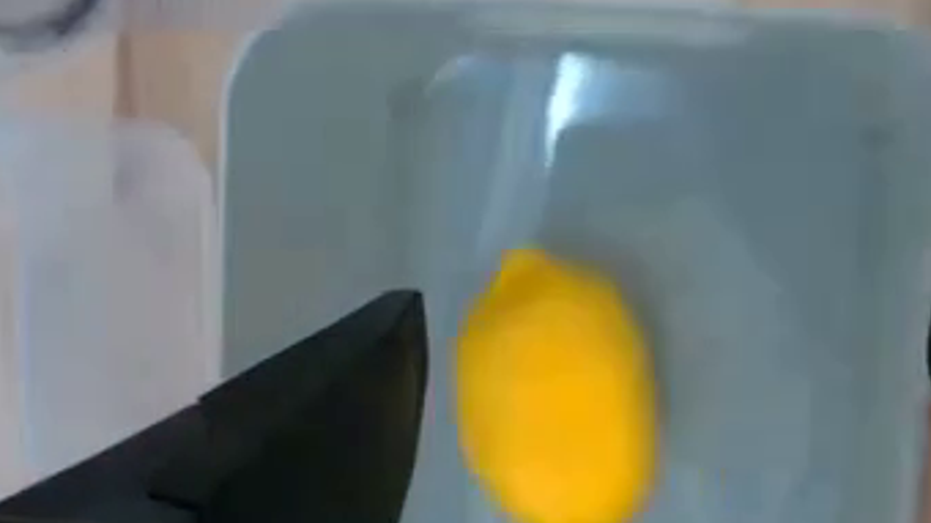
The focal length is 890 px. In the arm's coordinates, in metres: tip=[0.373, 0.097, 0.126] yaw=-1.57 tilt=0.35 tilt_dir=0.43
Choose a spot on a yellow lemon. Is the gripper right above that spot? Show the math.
Yellow lemon: at (554, 395)
Where the gripper would land: (710, 239)
Gap right in the image ~ -0.035 m
Gap up in the image ~ -0.032 m
Image right, in the arm's axes = (cos(yaw), sin(yaw)) = (cos(-1.57), sin(-1.57)) = (0.001, -1.000)
Image up, in the arm's axes = (-sin(yaw), cos(yaw)) = (1.000, 0.001)
Move = gap right * image right + gap up * image up = -0.035 * (0.001, -1.000) + (-0.032) * (1.000, 0.001) = (-0.032, 0.035) m
Target = tip + move = (0.373, 0.097) + (-0.032, 0.035) = (0.341, 0.132) m
Length of the move = sqrt((-0.032)**2 + 0.035**2) = 0.047 m
Lined up (within 0.02 m)? 0.047 >= 0.02, so no
